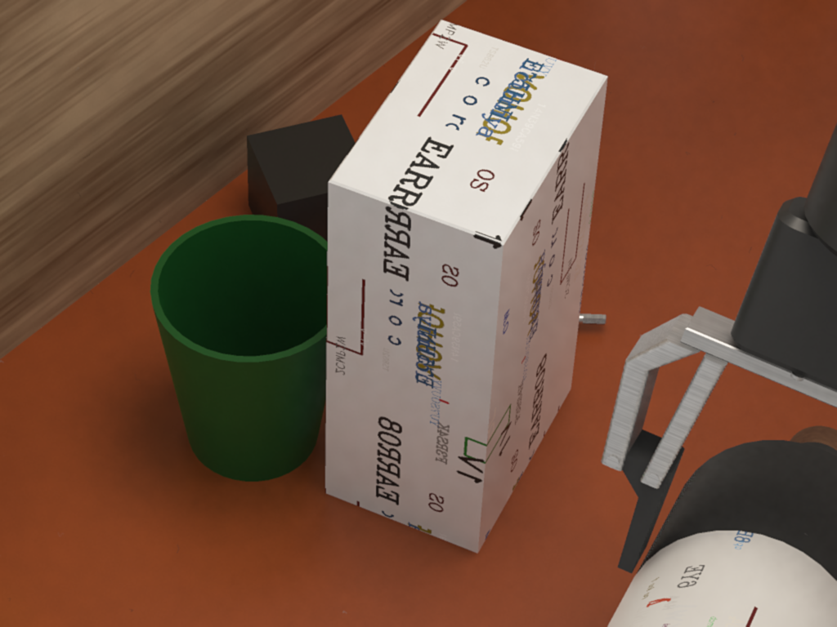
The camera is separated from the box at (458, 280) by 94.5 cm.
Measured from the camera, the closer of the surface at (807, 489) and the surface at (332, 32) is the surface at (807, 489).
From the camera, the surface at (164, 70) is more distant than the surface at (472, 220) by 17.3 cm.
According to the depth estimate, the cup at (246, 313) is 108.5 cm from the camera.
